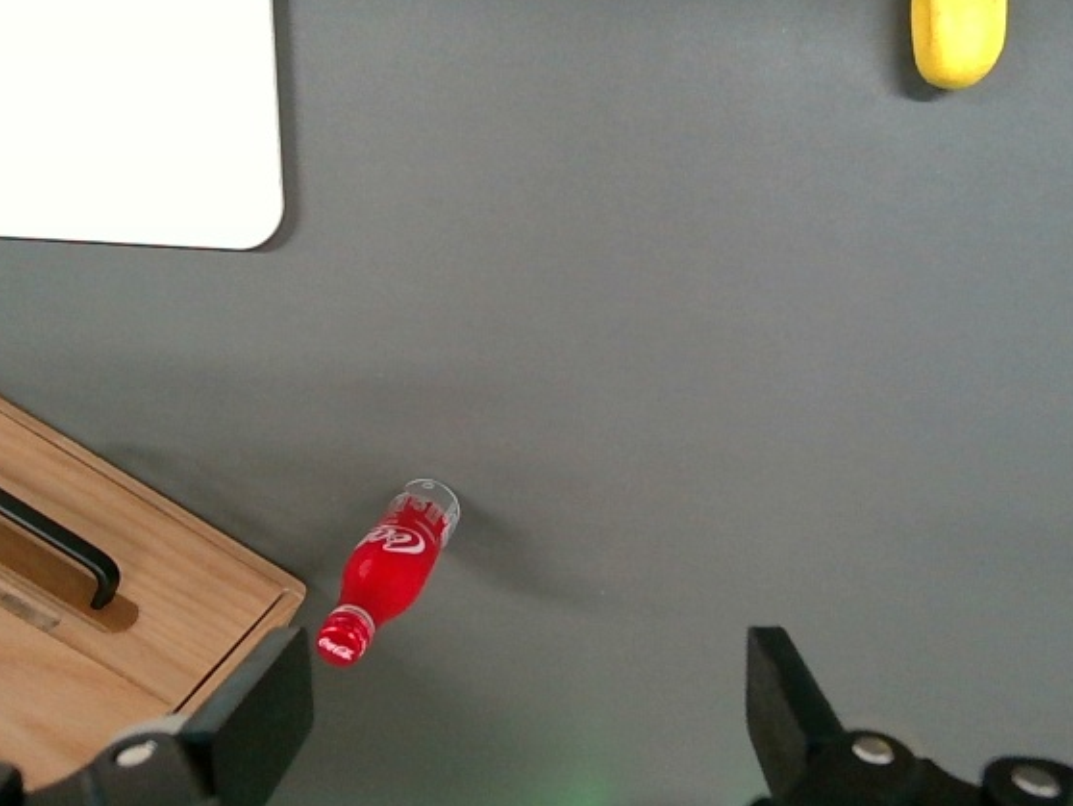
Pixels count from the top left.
Prompt: Could you tell me the width of the coke bottle at pixel x=389, y=568 (cm)?
Response: 5.1 cm.

